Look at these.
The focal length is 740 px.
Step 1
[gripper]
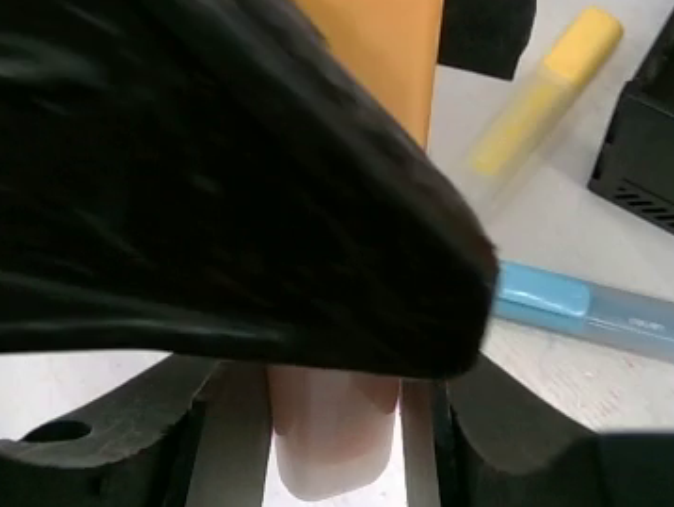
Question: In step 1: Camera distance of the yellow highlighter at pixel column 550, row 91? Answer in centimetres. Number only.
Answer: 33.3

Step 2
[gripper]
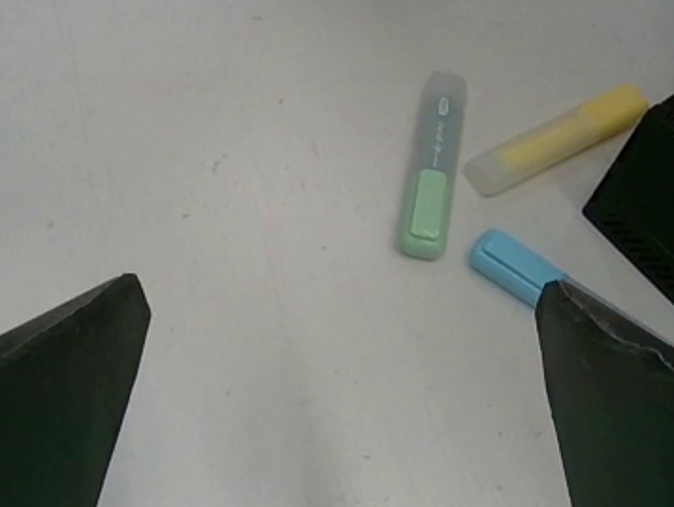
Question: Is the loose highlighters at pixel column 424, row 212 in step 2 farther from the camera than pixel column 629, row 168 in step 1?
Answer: Yes.

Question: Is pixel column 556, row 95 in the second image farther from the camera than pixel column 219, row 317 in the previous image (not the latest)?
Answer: Yes.

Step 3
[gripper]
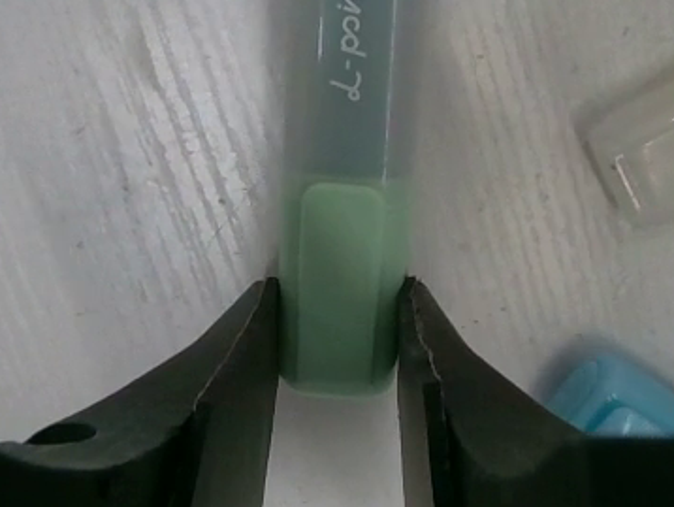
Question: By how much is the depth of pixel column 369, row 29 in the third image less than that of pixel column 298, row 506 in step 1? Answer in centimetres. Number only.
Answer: 19.0

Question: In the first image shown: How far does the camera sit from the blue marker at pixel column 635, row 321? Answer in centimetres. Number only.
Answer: 29.8

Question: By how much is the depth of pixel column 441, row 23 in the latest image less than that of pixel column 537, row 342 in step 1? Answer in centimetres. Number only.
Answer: 18.5

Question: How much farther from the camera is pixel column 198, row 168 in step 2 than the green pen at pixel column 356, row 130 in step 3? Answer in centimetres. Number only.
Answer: 26.7

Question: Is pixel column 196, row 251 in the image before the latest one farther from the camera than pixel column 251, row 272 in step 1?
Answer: Yes.

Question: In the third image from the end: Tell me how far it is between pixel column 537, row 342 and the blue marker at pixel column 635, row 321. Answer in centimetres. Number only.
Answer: 4.1

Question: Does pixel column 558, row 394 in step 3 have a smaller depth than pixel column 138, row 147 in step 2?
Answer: Yes.

